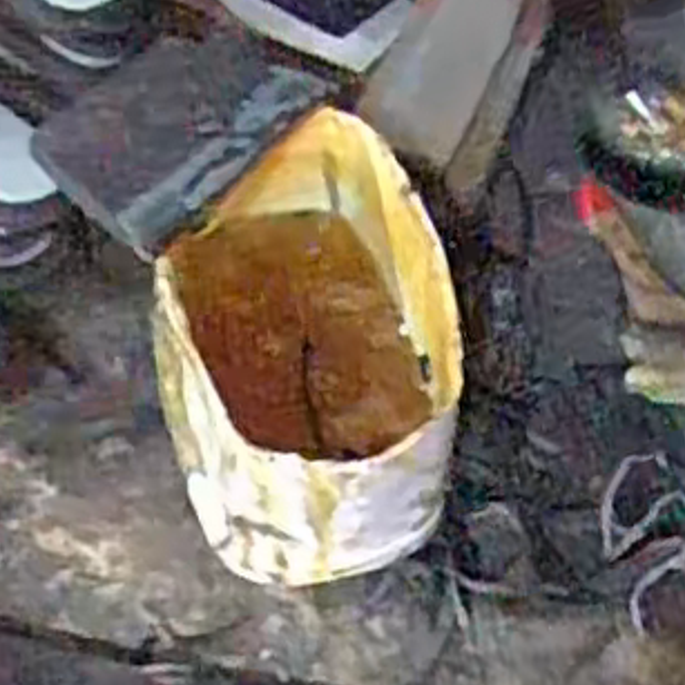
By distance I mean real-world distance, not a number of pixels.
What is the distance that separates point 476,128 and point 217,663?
33.0 cm

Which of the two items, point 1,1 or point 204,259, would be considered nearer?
point 204,259

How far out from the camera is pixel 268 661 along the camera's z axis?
61.2 cm

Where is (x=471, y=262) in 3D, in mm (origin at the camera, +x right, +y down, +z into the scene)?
(70, -43, 726)

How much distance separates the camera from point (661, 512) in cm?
65.4

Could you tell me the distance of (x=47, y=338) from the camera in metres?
0.674

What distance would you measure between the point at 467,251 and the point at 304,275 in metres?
0.119

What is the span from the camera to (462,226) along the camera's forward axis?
2.398ft

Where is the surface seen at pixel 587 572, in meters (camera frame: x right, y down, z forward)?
(0.114, 0.106, 0.639)

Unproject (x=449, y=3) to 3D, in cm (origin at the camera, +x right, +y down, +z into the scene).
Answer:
(6.5, -20.6, 80.7)

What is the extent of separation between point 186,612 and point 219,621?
1.6 cm

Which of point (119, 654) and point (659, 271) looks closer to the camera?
point (119, 654)

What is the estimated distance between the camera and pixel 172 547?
2.106 feet

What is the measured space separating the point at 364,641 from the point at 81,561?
0.135 meters

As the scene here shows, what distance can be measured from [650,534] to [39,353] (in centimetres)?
30.8

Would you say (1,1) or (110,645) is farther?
(1,1)

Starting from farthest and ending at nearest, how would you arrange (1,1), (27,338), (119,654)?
(1,1), (27,338), (119,654)

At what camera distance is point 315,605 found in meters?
0.629

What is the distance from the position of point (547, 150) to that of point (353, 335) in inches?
8.29

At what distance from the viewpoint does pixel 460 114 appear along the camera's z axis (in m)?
0.759

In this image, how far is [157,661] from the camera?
23.78 inches

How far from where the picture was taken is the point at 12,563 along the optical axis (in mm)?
625

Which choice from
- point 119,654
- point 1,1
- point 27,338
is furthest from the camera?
point 1,1
